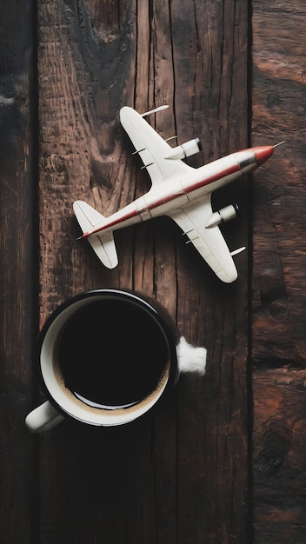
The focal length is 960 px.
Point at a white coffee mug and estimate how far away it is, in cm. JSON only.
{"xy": [105, 360], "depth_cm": 58.7}
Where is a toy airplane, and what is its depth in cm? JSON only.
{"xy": [174, 195], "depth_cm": 60.9}
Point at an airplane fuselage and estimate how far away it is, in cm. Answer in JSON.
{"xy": [186, 188], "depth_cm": 60.8}
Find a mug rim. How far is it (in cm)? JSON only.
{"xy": [143, 303], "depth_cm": 55.5}
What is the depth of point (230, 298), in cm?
63.2
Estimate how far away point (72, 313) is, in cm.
57.1
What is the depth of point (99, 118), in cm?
63.6
